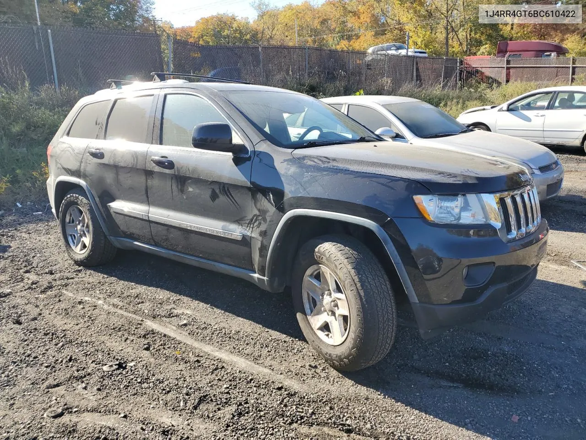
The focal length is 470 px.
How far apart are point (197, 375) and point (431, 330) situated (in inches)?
57.4

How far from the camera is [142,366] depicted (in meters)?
3.08

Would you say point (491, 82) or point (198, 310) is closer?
point (198, 310)

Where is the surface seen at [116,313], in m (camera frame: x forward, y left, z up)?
(3.84, 1.43, -0.76)

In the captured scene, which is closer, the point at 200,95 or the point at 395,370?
the point at 395,370

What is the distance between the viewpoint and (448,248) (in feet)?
8.68

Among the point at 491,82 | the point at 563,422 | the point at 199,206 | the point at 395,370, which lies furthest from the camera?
the point at 491,82

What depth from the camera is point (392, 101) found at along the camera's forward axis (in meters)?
7.15

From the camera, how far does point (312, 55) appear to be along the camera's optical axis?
18375 mm

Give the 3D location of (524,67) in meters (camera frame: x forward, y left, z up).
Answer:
(23.27, -11.38, 7.49)

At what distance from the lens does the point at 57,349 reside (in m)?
3.29

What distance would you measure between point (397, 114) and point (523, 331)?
4029mm

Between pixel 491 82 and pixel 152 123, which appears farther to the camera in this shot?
pixel 491 82

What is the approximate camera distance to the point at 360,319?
2760 millimetres

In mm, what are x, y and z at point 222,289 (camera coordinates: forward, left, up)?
(4301, 638, -633)

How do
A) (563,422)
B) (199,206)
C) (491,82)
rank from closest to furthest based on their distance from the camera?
1. (563,422)
2. (199,206)
3. (491,82)

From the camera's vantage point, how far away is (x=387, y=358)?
10.6 feet

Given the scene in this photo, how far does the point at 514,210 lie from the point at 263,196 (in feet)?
5.29

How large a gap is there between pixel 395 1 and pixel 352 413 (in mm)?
42389

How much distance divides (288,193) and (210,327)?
1281 mm

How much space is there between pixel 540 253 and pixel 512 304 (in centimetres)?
90

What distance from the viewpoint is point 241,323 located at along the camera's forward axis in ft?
12.1

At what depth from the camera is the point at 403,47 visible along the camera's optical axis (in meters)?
35.6
